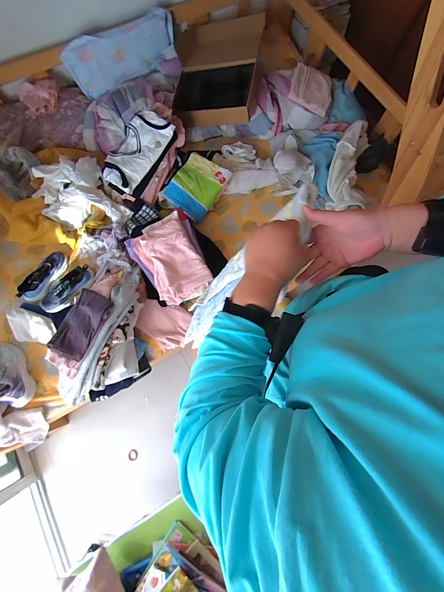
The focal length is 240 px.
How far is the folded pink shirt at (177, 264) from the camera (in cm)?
87.5
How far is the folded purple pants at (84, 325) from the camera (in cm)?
77.6
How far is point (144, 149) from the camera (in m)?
0.91
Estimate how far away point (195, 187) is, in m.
0.99
